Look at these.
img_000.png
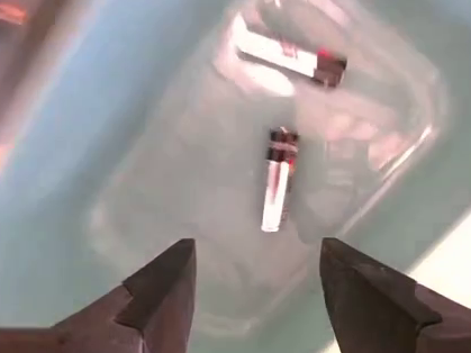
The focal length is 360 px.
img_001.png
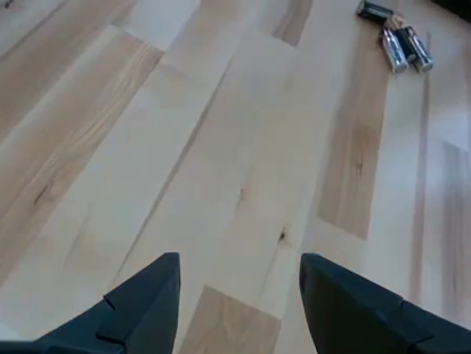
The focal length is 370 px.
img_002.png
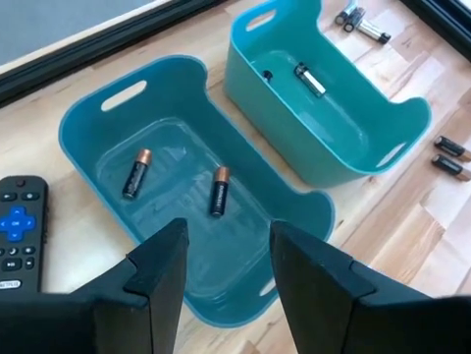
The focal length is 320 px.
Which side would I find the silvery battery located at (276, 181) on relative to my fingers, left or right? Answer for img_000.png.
Right.
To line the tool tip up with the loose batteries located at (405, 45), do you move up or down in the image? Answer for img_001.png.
Up.
